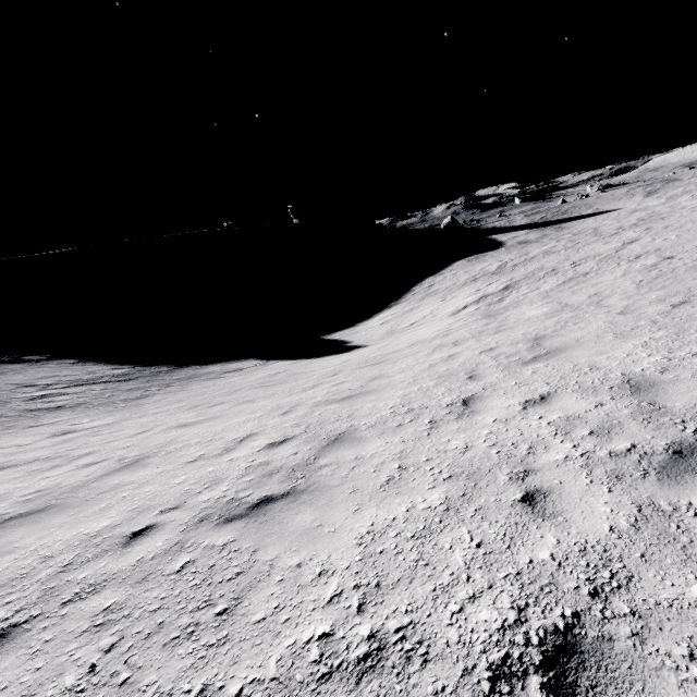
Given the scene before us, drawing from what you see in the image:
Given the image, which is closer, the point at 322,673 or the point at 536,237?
the point at 322,673

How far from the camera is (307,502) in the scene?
12.7 feet

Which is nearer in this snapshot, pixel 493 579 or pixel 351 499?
pixel 493 579

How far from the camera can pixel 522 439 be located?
3.95 metres

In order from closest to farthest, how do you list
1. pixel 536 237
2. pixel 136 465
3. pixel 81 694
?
pixel 81 694
pixel 136 465
pixel 536 237

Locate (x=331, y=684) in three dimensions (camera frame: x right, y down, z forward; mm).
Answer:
(-92, 1836, 1904)

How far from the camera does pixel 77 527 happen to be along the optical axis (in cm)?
446

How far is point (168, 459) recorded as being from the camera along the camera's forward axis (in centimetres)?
651

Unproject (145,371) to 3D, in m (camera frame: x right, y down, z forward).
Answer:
(-13.24, 1.53, 22.72)

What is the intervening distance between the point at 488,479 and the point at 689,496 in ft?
4.65

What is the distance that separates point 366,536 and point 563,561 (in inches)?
58.8

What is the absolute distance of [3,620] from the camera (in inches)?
118

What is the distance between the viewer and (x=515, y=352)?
25.7ft

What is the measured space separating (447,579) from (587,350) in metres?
5.85

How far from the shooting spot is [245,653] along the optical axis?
2.23 m

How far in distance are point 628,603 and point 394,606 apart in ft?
4.33

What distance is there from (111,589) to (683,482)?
15.8 feet

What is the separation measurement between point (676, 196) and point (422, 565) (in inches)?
2121

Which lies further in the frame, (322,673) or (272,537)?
(272,537)

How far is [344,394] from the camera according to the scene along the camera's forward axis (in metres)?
8.45

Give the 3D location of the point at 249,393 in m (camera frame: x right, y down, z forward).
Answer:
(-3.45, 1.58, 12.19)

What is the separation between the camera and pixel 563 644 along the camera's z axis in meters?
1.80

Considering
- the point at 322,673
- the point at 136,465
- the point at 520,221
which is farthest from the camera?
the point at 520,221
